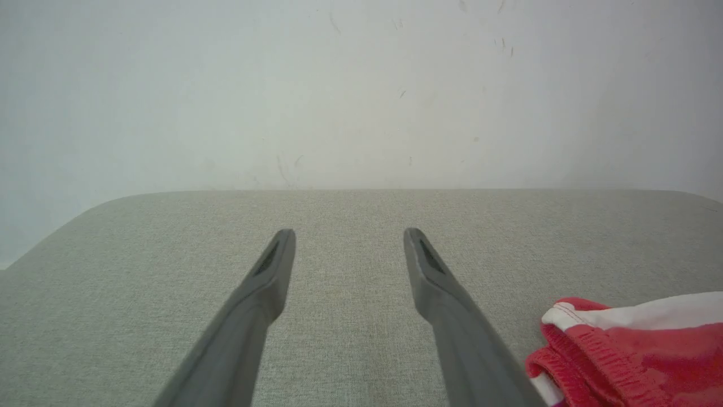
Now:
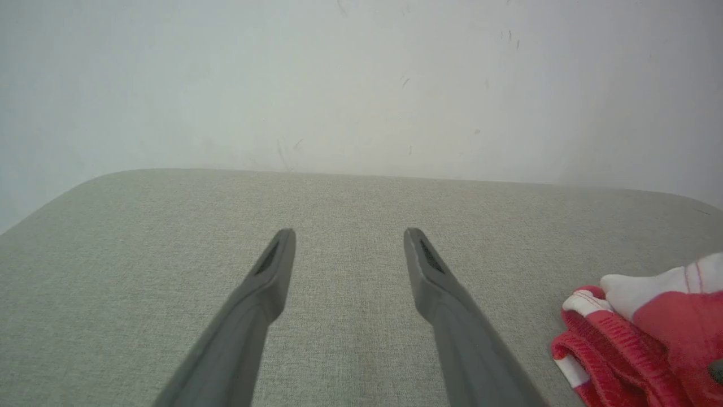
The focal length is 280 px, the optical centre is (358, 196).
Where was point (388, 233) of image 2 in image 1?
[392, 251]
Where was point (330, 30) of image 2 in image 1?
[324, 47]
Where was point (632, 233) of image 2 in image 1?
[640, 237]
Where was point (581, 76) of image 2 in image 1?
[578, 78]
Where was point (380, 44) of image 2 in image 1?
[375, 59]
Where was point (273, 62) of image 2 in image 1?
[270, 82]
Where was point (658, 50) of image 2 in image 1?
[654, 49]
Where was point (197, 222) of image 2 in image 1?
[200, 248]
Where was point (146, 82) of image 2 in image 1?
[145, 107]
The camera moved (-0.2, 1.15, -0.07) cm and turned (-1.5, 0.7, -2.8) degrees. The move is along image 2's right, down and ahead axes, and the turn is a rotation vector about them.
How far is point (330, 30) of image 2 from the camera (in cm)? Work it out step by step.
Match in image 1: (324, 47)
Lens distortion: small
Without the rotation = (324, 47) rotated by (1.5, -0.7, 2.8) degrees = (328, 36)
Disparity in y = 36 - 30 = 6 px, too small to triangulate
Depth by eye ≈ 45.1 cm
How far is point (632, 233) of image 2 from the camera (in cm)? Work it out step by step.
Match in image 1: (640, 237)
Lens distortion: too large to triangulate
Depth by eye ≈ 32.0 cm
